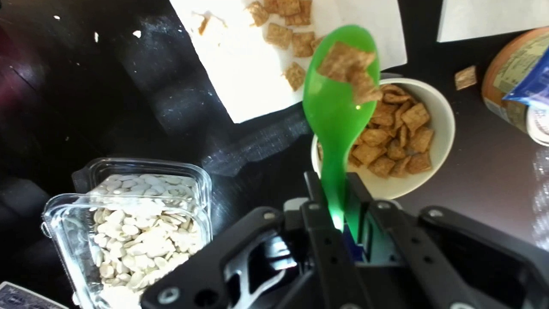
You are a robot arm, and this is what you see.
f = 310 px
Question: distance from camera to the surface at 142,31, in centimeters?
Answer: About 25.7 centimeters from the camera.

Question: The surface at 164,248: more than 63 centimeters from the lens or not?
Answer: No

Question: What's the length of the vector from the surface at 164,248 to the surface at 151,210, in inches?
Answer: Roughly 2.5 inches in a straight line.

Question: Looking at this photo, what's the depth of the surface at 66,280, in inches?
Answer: Maybe 16.4 inches.

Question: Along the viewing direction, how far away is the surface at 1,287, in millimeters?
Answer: Estimated at 409 millimeters.

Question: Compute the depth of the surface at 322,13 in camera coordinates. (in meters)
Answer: 0.255 meters from the camera.

